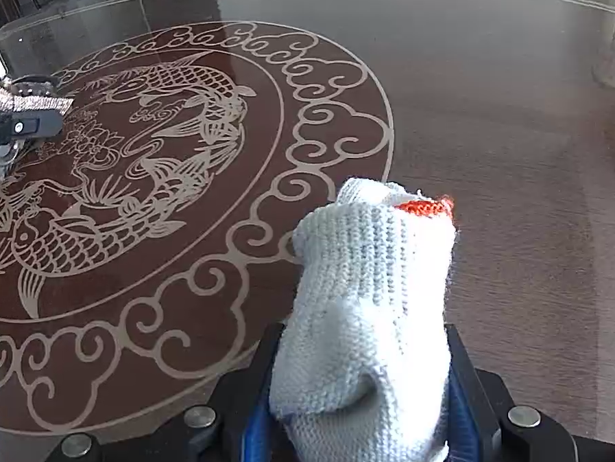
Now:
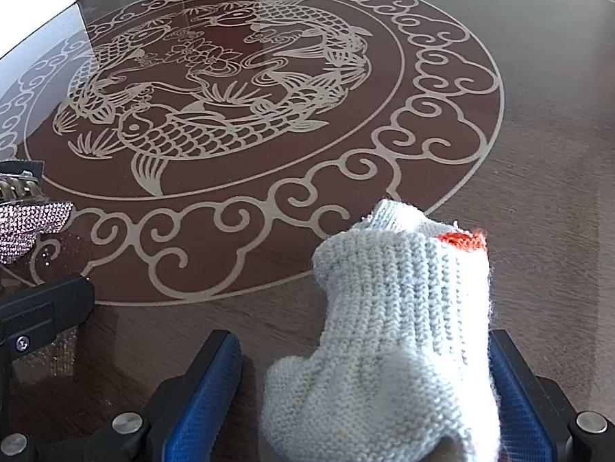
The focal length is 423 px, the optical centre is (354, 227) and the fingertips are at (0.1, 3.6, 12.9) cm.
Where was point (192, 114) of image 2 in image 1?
[69, 219]
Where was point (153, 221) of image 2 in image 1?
[30, 346]
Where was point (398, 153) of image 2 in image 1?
[250, 257]
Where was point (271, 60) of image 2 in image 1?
[148, 144]
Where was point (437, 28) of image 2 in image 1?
[331, 72]
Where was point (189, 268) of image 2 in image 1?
[55, 400]
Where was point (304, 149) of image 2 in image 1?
[157, 261]
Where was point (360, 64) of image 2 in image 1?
[234, 138]
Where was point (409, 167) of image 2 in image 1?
[258, 275]
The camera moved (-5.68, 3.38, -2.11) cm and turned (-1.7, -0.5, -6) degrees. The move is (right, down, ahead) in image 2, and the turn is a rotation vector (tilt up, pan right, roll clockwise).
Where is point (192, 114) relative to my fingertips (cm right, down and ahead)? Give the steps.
Match in image 1: (69, 219)
Lens distortion: too large to triangulate
Depth ≈ 19.8 cm
Right of the camera ≈ -8.2 cm
Down from the camera ≈ -5.8 cm
Offset = (right, down, depth) - fingertips = (-8.2, -5.8, 19.8) - (0.1, 3.6, 12.9) = (-8.3, -9.4, 6.9) cm
Is that point where the fingertips would close? no
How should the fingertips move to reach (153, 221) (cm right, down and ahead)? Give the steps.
Match in image 1: (30, 346)
Lens distortion: too large to triangulate
Depth ≈ 15.5 cm
Right of the camera ≈ -8.0 cm
Down from the camera ≈ -0.3 cm
Offset = (right, down, depth) - fingertips = (-8.0, -0.3, 15.5) - (0.1, 3.6, 12.9) = (-8.1, -3.9, 2.6) cm
Is that point where the fingertips would close? no
